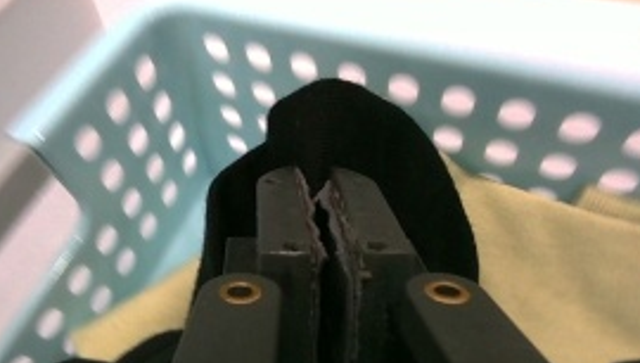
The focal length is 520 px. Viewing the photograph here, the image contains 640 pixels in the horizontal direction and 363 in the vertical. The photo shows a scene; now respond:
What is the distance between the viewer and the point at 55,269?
0.143 meters

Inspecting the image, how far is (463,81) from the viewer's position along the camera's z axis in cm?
13.8

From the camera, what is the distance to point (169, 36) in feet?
0.520

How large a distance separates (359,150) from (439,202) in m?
0.024

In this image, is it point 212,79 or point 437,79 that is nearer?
point 437,79

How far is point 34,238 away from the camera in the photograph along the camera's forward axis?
204 millimetres

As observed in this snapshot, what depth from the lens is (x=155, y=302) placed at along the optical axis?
6.06 inches

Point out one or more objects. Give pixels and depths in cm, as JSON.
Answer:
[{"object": "black fabric sock", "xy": [335, 124], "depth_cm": 12.8}, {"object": "pale yellow-green cloth", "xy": [581, 250], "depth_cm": 15.4}]

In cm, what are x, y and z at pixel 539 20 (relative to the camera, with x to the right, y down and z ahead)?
(10.7, -8.0, 26.6)

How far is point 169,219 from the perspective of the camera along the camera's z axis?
19.1 centimetres

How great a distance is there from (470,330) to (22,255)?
195 mm

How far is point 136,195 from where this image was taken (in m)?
0.169

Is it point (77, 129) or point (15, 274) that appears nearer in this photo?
point (77, 129)

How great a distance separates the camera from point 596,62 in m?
0.248

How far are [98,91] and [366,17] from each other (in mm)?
170

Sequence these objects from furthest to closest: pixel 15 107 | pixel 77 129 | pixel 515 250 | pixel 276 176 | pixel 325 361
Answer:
pixel 15 107, pixel 515 250, pixel 77 129, pixel 276 176, pixel 325 361

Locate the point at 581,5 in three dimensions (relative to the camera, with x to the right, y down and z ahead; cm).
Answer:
(13.0, -8.8, 27.0)
